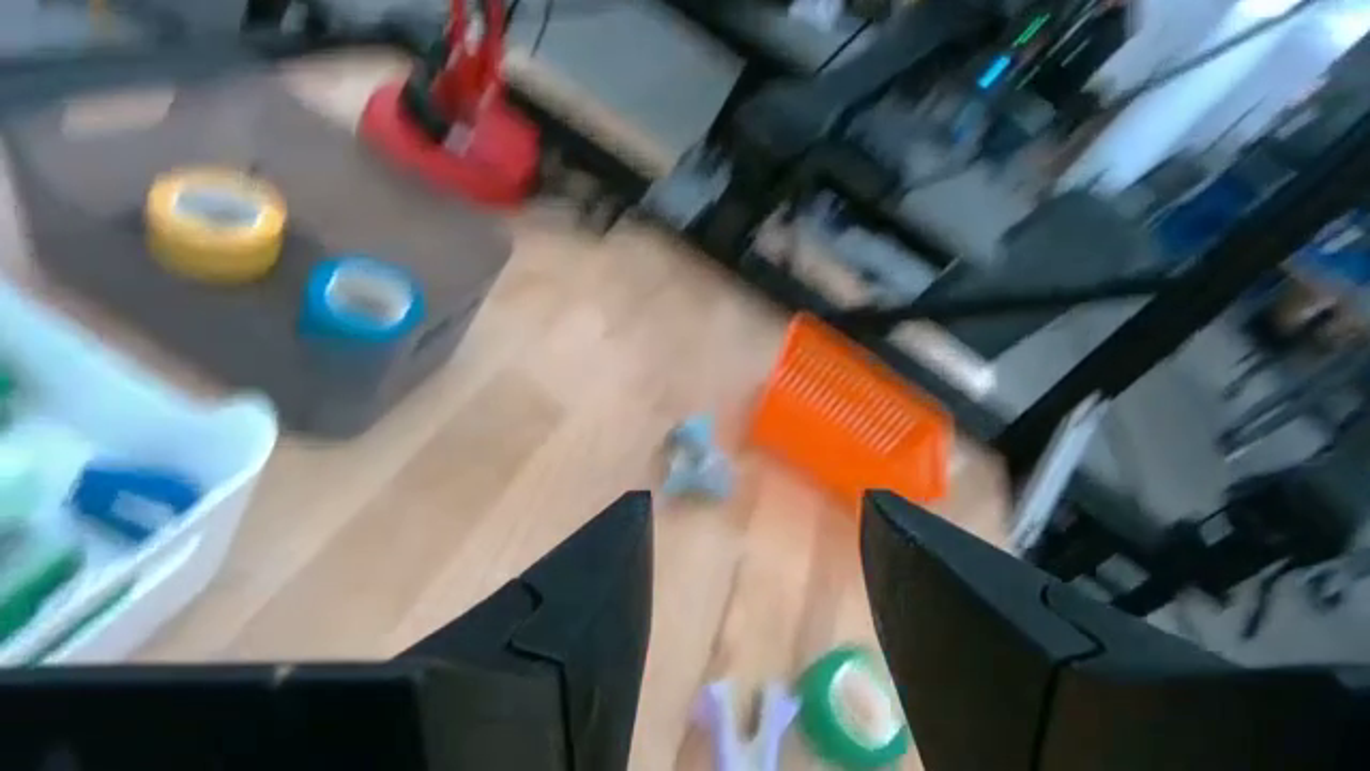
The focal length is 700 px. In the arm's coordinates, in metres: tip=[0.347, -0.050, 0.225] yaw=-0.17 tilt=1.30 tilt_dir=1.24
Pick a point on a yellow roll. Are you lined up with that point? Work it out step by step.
Yellow roll: pixel (217, 210)
Spot straight below the gripper: below the picture
Gap right in the picture ~ -0.197 m
Gap up in the picture ~ 0.278 m
Picture right, in the arm's axes = (cos(yaw), sin(yaw)) = (cos(-0.17), sin(-0.17)) = (0.986, -0.169)
Picture up, in the arm's axes = (-sin(yaw), cos(yaw)) = (0.169, 0.986)
Move = gap right * picture right + gap up * picture up = -0.197 * (0.986, -0.169) + 0.278 * (0.169, 0.986) = (-0.147, 0.307) m
Goal = tip + move = (0.347, -0.050) + (-0.147, 0.307) = (0.200, 0.257) m
Distance to move = sqrt((-0.147)**2 + 0.307**2) = 0.340 m
Lined up (within 0.02 m)? 0.340 >= 0.02, so no
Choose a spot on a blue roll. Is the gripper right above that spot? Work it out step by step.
Blue roll: pixel (364, 296)
Spot straight below the gripper: below the picture
Gap right in the picture ~ -0.112 m
Gap up in the picture ~ 0.268 m
Picture right, in the arm's axes = (cos(yaw), sin(yaw)) = (cos(-0.17), sin(-0.17)) = (0.986, -0.169)
Picture up, in the arm's axes = (-sin(yaw), cos(yaw)) = (0.169, 0.986)
Move = gap right * picture right + gap up * picture up = -0.112 * (0.986, -0.169) + 0.268 * (0.169, 0.986) = (-0.065, 0.283) m
Goal = tip + move = (0.347, -0.050) + (-0.065, 0.283) = (0.282, 0.233) m
Distance to move = sqrt((-0.065)**2 + 0.283**2) = 0.290 m
Lined up (within 0.02 m)? 0.290 >= 0.02, so no
